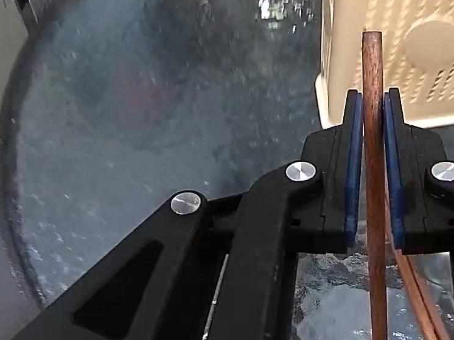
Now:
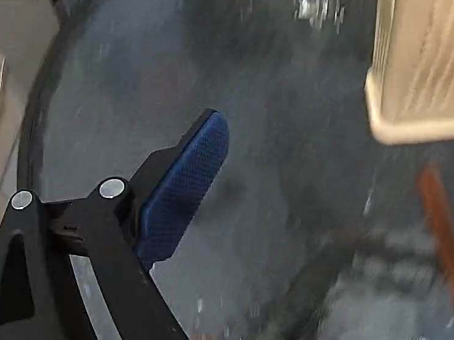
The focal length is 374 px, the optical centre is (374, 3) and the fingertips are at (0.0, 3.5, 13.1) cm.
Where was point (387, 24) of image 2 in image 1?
[329, 26]
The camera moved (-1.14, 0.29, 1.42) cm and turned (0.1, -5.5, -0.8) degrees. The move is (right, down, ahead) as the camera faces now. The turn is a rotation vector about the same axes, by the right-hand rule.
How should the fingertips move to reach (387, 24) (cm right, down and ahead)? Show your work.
Same point in image 1: (329, 26)
Lens distortion: small
Without the rotation = (329, 26) rotated by (-0.1, 5.5, 0.8) degrees = (365, 26)
Disparity in x = 365 − 387 = -22 px
Pixels from centre = 365 − 374 = -9 px
Depth = (focal length × move right − pixels from centre × move ahead) / disparity = (374 × (-1.14) − (-9) × 1.42) / (-22) = (-426.36 − (-12.78)) / (-22) = -413.58 / (-22) = 18.8 cm
Right of the camera = (x − centre x) × depth / focal length = (387 − 374) × 18.8 / 374 = 0.7 cm
Down from the camera = (y − centre y) × depth / focal length = (24 − 3) × 18.8 / 374 = 1.1 cm
From the fingertips = (right, down, depth) − fingertips = (0.7, 1.1, 18.8) − (0.0, 3.5, 13.1) = (0.7, -2.4, 5.7) cm
Between the fingers? no
